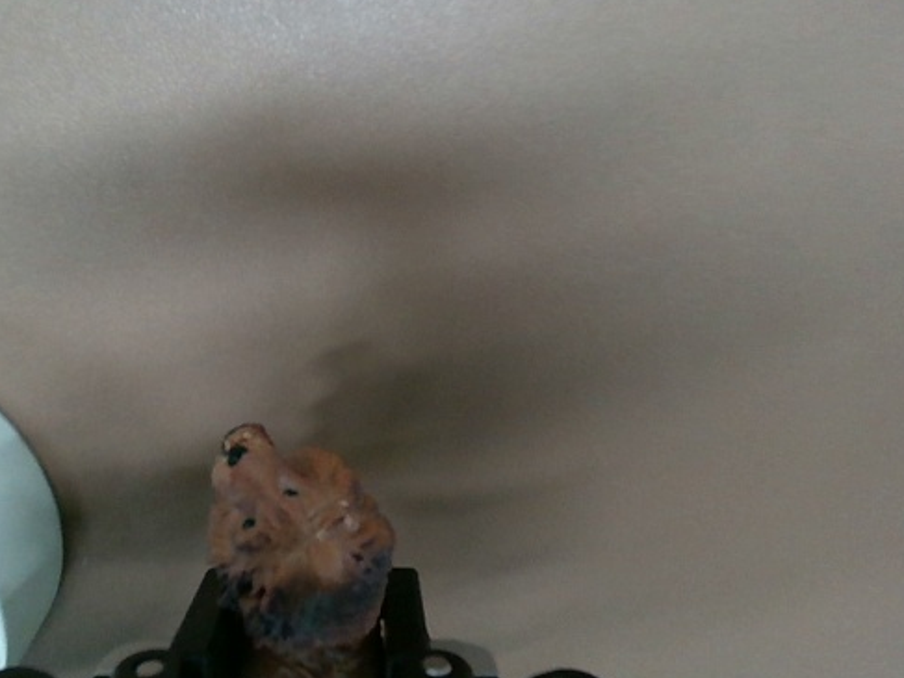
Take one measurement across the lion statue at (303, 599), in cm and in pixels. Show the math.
Physical span: about 3.1 cm
Endpoints: (223, 599), (383, 599)
Span in the image = 383 - 223 = 160 px
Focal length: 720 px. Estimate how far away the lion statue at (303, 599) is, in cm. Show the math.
Distance = focal length * physical span / span in the image = 720 * 3.1 / 160 = 13.9 cm
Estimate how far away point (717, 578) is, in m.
0.21
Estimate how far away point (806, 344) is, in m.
0.18
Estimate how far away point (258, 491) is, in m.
0.14
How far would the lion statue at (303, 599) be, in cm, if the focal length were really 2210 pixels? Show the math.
Distance = focal length * physical span / span in the image = 2210 * 3.1 / 160 = 42.8 cm
